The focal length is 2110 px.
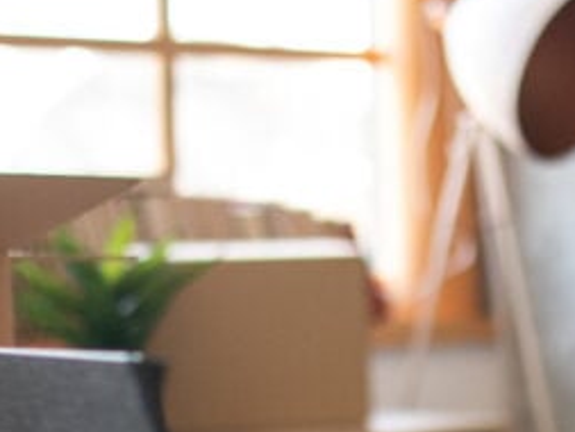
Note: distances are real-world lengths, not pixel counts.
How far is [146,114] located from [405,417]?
1.09 metres

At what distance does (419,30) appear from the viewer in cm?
459

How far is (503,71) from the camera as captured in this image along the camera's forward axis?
3596 mm

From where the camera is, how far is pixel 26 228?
1573 mm

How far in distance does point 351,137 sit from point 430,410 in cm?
63

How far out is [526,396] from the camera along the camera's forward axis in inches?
181

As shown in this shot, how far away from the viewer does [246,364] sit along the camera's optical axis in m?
3.06

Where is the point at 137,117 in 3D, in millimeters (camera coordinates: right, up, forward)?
(-296, 196, 4227)

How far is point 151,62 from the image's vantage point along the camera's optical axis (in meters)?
4.25

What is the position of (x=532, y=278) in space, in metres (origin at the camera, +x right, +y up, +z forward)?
(0.54, -0.14, 4.66)

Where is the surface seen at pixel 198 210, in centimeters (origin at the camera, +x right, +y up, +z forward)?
(-14, 1, 328)

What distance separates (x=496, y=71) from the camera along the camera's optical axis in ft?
11.8

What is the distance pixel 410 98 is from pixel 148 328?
5.97 ft

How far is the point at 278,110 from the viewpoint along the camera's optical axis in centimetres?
449

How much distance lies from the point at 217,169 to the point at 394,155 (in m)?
0.48

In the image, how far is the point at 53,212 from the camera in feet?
5.11
